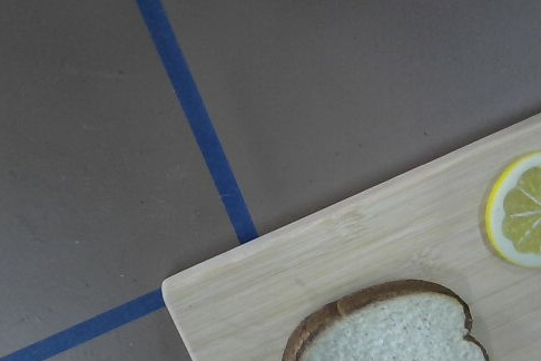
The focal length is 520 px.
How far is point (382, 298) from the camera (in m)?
0.243
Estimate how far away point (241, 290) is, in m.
0.244
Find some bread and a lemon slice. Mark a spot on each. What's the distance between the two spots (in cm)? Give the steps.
Bread: pixel (393, 347), depth ≈ 25.1 cm
Lemon slice: pixel (539, 214), depth ≈ 25.2 cm
Difference across the image ≈ 9.6 cm
Depth difference = 25.2 - 25.1 = 0.1 cm
Total distance = √(difference across the image² + depth difference²) = √(9.6² + 0.1²) = 9.6 cm
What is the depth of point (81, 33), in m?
0.224
